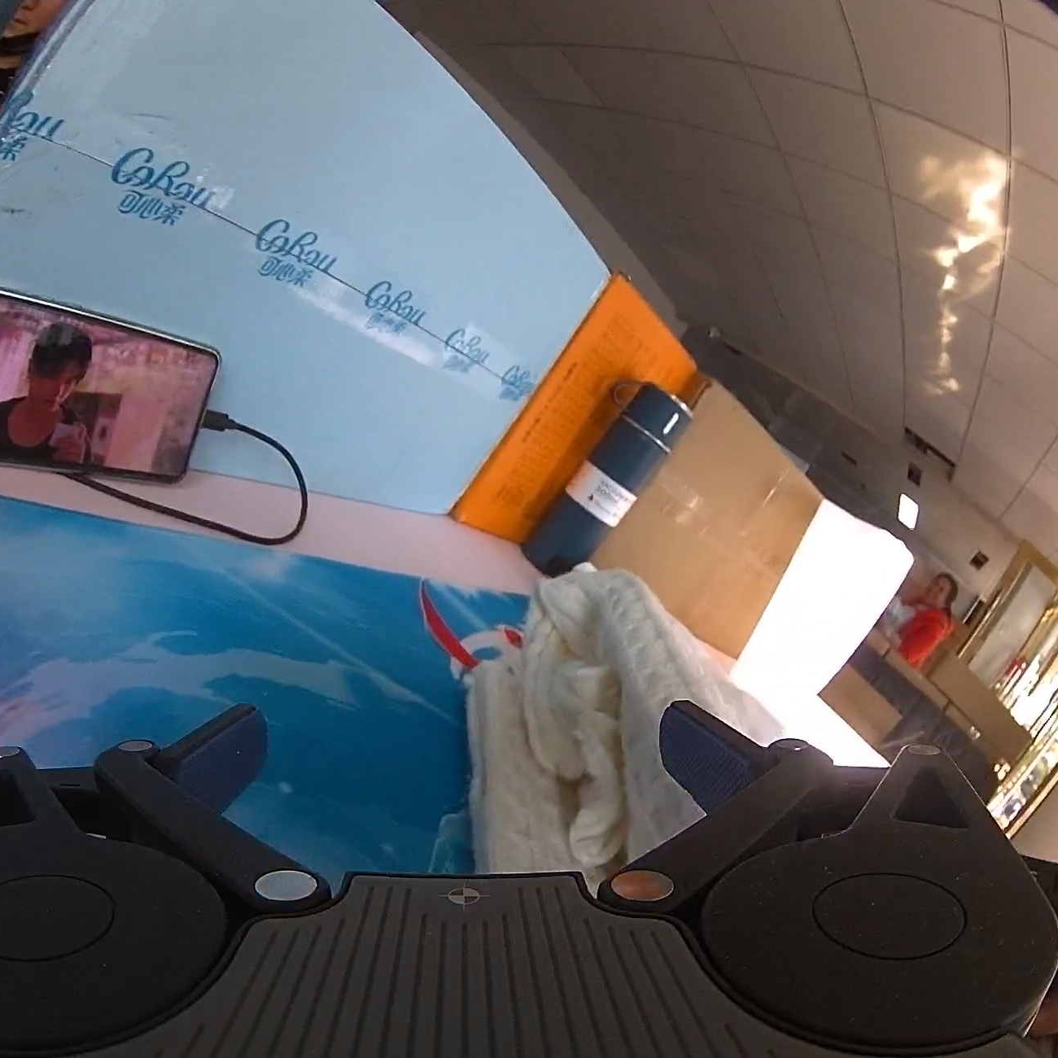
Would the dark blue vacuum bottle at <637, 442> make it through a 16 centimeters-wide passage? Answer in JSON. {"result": true}
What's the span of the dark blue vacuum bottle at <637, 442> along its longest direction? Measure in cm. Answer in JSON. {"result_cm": 22}
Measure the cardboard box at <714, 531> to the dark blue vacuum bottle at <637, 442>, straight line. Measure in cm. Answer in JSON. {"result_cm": 24}
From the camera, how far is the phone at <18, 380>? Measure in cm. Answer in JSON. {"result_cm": 20}
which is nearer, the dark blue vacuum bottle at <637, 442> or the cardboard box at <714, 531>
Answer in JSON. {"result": "dark blue vacuum bottle"}
